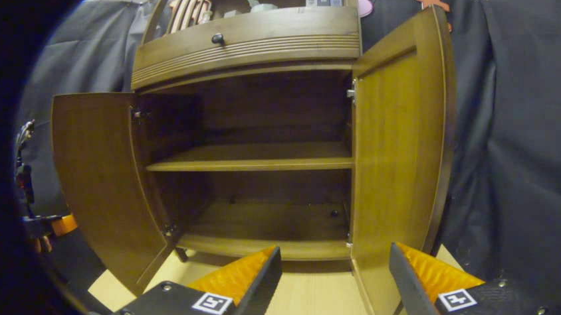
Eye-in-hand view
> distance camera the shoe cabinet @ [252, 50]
346 millimeters
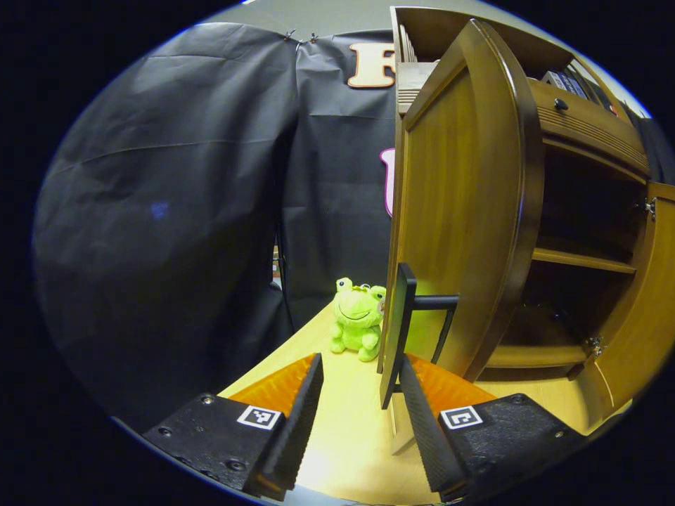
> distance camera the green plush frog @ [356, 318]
514 millimeters
